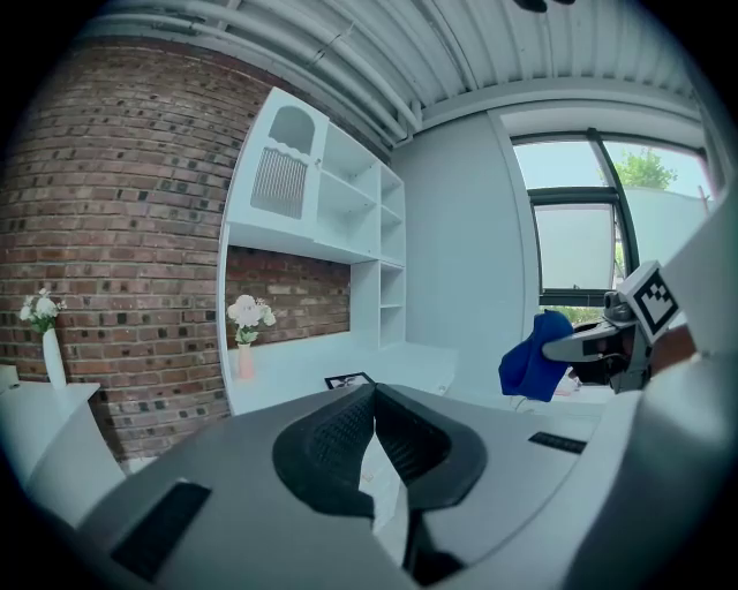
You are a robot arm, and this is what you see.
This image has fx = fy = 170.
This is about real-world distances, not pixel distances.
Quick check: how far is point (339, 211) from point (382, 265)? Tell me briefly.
I'd say 430mm.
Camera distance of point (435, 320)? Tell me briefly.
It's 1264mm away.
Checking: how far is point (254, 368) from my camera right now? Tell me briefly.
About 613mm.
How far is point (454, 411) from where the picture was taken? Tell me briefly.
69mm from the camera.
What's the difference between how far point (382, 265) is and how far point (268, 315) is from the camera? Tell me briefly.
It's 481mm deeper.
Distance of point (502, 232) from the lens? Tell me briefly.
It's about 993mm away.
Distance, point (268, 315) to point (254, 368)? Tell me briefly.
I get 283mm.
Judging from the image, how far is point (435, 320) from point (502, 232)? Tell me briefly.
About 798mm apart.
